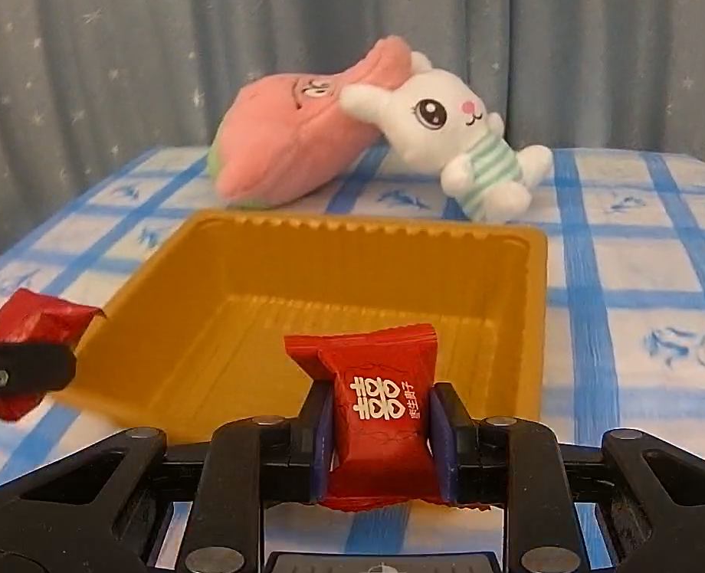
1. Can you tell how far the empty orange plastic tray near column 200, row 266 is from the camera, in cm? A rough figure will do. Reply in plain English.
From the lens, the empty orange plastic tray near column 200, row 266 is about 43 cm away.
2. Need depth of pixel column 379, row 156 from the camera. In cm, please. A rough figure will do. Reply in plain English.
Pixel column 379, row 156 has a depth from the camera of 69 cm.
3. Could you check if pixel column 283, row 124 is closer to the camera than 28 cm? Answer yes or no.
No
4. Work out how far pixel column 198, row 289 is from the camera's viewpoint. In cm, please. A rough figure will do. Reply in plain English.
Pixel column 198, row 289 appears at a camera distance of 43 cm.
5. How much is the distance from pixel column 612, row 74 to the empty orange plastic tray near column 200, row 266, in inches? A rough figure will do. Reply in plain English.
Going straight from pixel column 612, row 74 to the empty orange plastic tray near column 200, row 266 covers 21 in.
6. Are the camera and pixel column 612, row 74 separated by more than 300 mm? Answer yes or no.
Yes
